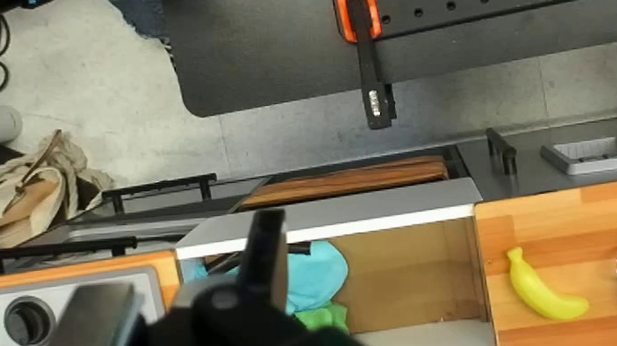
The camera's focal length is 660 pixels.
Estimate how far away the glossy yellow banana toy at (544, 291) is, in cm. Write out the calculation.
Actual size ~ 8.2 cm
Opposite edges: (510, 265), (576, 317)
Size in pixels = sqrt((576 - 510)**2 + (317 - 265)**2) = 84 px
Depth = focal length * actual size / size in pixels = 660 * 8.2 / 84 = 64.4 cm
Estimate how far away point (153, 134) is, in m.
1.36
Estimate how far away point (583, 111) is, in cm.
127.0
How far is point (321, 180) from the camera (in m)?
1.10
